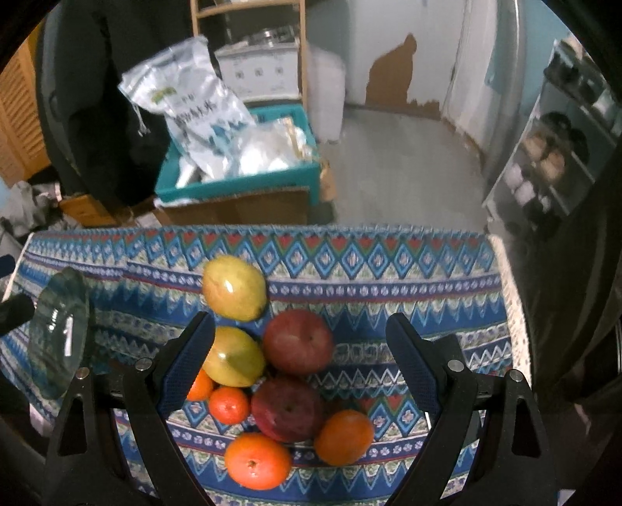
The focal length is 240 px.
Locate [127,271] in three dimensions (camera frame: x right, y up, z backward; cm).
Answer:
(-25.6, -2.9, -28.6)

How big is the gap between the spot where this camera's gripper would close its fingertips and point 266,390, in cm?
12.3

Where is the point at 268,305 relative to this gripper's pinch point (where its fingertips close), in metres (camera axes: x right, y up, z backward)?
(-0.042, -0.030, -0.166)

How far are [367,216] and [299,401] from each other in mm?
737

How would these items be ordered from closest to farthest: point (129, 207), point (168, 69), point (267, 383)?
point (267, 383), point (168, 69), point (129, 207)

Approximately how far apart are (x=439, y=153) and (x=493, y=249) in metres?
1.04

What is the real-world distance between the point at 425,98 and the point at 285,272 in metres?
1.62

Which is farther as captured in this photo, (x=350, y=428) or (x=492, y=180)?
(x=492, y=180)

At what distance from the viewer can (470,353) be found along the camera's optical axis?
0.23m

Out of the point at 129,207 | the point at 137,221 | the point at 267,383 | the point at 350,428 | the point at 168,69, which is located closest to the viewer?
the point at 350,428

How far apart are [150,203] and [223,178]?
47.9 centimetres

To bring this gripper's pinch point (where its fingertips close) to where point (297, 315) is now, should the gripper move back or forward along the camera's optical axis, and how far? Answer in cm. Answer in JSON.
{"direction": "forward", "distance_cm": 10.5}

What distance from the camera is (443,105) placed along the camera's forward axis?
3.996ft

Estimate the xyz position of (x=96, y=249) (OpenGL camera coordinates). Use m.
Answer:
(-0.386, 0.005, -0.334)

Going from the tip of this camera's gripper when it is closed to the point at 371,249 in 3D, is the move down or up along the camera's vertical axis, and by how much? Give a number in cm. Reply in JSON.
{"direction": "up", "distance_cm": 3.9}

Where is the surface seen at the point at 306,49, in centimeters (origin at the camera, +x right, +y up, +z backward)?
(1.4, 52.3, -45.7)

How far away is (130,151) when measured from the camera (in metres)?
0.52

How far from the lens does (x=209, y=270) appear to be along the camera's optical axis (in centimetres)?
24.9

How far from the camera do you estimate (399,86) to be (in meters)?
1.17

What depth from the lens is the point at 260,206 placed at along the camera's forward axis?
50.7cm

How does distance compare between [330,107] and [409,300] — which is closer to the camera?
[409,300]

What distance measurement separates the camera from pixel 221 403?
0.651 feet

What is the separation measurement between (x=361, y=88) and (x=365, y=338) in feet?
4.91

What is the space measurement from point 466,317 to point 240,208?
0.47 metres

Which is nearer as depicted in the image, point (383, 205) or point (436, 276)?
point (436, 276)

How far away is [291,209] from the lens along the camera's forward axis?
53.5 cm

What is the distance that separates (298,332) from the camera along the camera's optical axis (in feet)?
0.72
